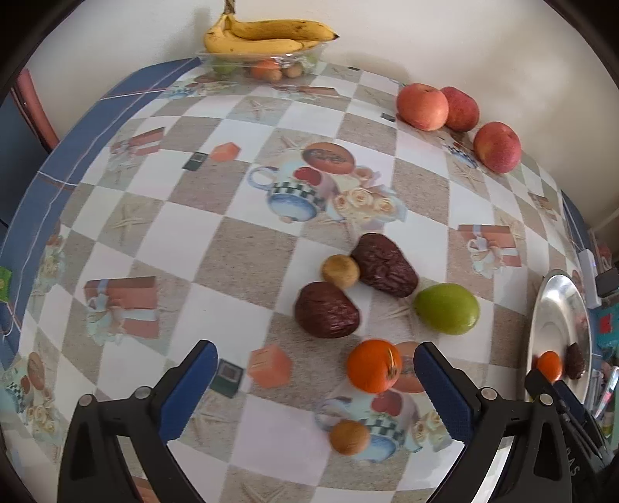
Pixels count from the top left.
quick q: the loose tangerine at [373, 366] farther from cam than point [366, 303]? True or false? False.
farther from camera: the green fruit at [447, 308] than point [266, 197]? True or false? False.
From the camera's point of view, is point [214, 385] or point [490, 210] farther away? Point [490, 210].
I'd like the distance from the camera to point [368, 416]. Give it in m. 0.145 meters.
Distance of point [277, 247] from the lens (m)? 0.181 meters.
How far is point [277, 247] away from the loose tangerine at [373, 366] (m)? 0.110 meters.
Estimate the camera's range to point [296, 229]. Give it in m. 0.188 meters.
